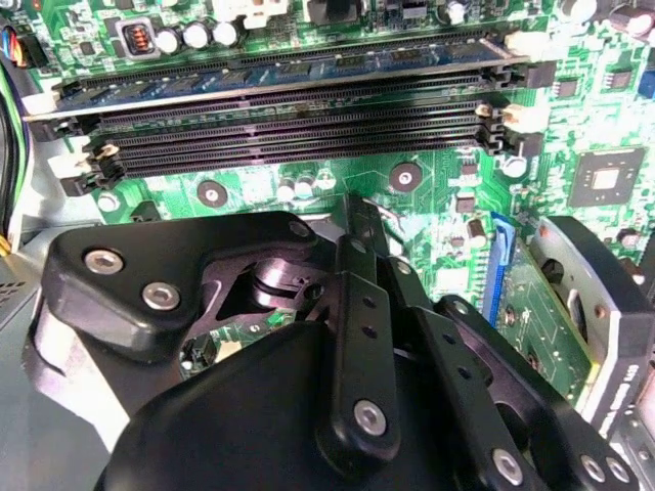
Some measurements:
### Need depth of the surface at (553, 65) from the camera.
roughly 4.3 in

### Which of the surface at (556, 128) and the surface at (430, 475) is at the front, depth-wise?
the surface at (430, 475)

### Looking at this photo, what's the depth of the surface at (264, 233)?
roughly 4.0 in

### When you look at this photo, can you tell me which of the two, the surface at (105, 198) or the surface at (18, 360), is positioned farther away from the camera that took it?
the surface at (105, 198)

